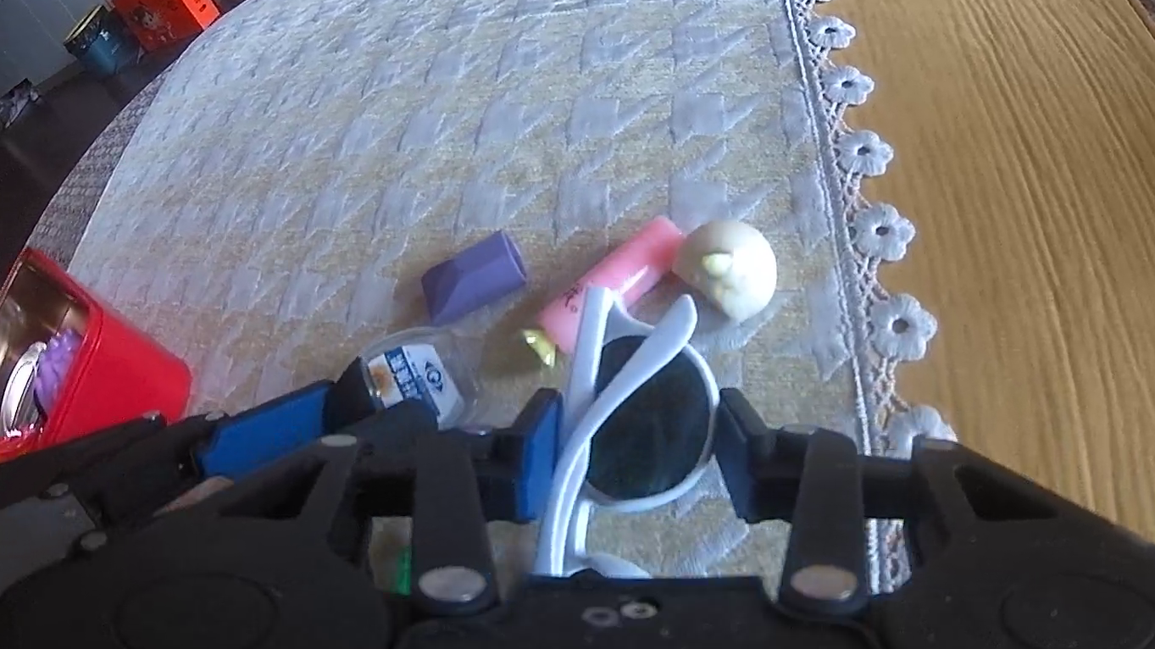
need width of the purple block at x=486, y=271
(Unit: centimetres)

2.0 centimetres

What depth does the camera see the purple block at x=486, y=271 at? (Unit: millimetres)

206 millimetres

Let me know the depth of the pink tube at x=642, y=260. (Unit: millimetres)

195 millimetres

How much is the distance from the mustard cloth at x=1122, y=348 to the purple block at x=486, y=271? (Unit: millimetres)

209 millimetres

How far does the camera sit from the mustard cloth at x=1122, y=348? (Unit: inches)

6.0 inches

